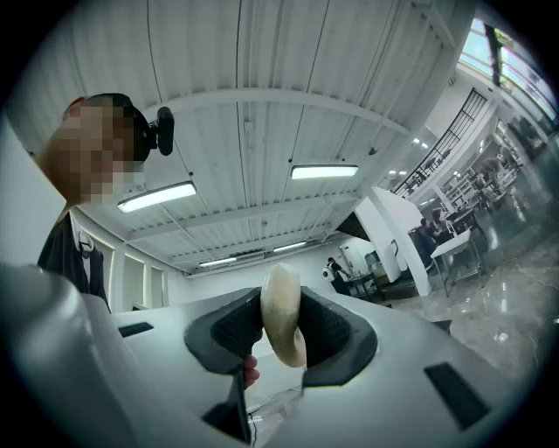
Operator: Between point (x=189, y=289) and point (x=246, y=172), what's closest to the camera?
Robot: Point (x=246, y=172).
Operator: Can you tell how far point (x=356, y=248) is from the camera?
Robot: 5.43m.
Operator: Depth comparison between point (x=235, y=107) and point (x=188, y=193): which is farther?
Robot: Point (x=188, y=193).
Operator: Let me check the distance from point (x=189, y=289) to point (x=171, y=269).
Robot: 1.14m.
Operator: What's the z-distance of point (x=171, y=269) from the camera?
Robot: 3.52m.
